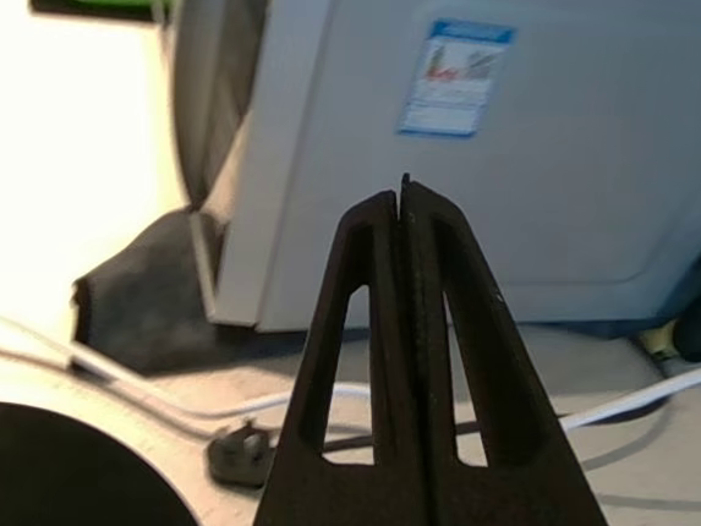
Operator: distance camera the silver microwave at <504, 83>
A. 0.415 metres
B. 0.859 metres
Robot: A
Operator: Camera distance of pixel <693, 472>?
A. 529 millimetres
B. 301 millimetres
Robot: A
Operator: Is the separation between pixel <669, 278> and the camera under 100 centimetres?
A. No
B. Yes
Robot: B
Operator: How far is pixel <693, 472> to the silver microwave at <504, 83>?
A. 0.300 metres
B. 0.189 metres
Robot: A
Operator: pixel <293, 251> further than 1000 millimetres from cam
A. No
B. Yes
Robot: A
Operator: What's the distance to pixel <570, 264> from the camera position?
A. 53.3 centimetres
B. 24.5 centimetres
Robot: A
